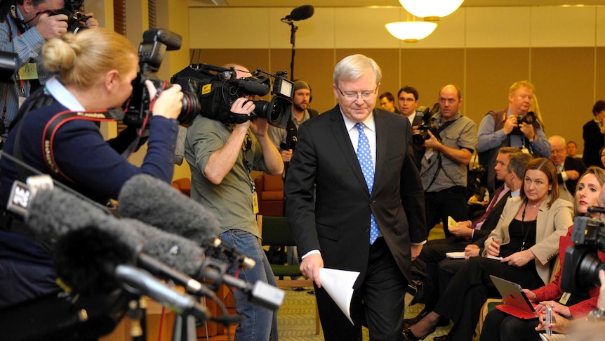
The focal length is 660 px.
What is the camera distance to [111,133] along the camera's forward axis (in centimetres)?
555

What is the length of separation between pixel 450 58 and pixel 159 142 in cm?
896

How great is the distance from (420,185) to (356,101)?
0.49 meters

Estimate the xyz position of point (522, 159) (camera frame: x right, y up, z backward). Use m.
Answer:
(1.45, 0.07, -4.38)

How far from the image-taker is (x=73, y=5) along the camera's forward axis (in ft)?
8.90

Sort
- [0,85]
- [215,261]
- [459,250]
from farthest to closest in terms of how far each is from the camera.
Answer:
[459,250], [0,85], [215,261]

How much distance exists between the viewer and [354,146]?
2746 mm

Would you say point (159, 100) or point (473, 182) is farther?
point (473, 182)

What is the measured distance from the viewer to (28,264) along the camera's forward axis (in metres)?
1.56

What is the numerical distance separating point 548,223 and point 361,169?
144 centimetres

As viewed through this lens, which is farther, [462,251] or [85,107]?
[462,251]

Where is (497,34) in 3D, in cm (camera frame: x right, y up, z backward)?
(293, 205, -998)

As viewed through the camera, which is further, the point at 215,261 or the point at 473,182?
the point at 473,182

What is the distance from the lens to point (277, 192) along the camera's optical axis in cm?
870

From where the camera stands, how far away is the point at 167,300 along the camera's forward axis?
1.08 meters

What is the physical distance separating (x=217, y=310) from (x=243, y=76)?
1593 mm

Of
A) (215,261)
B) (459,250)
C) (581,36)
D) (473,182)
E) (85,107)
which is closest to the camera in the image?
(215,261)

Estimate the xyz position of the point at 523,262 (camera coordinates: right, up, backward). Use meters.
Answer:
(1.19, -0.49, -3.56)

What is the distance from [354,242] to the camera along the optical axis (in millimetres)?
2648

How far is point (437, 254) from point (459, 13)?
6.29 metres

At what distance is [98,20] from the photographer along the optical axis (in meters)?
5.33

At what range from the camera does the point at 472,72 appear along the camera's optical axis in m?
10.0

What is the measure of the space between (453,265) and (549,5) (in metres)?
7.02
